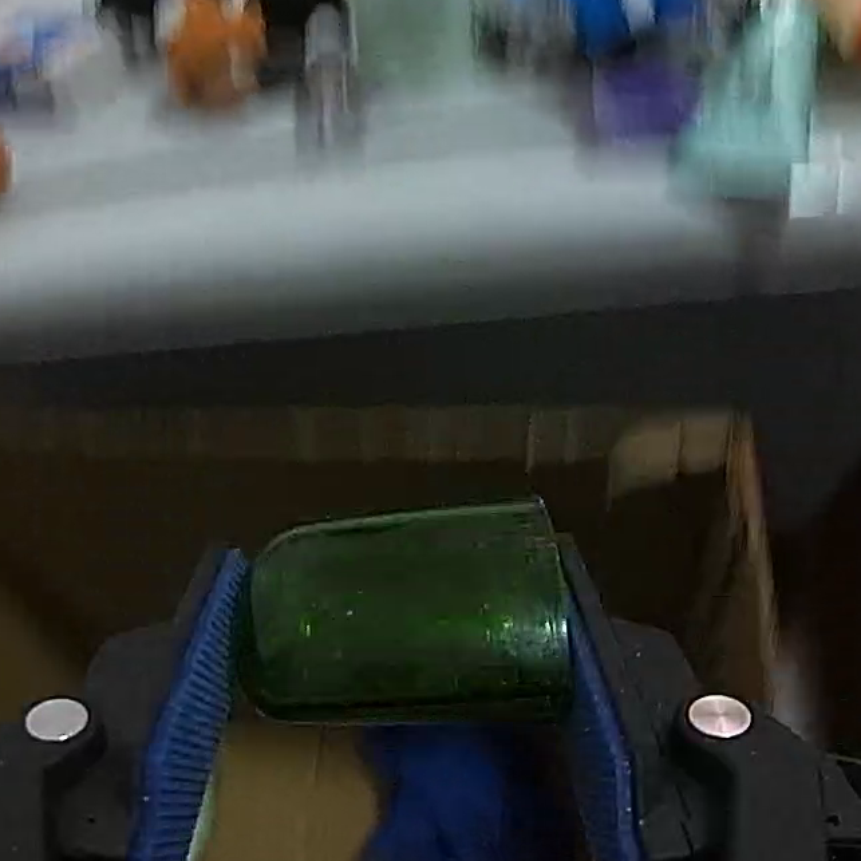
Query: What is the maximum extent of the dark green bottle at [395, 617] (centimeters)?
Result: 4.1 cm.
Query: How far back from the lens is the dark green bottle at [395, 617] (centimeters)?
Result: 9.9 cm.
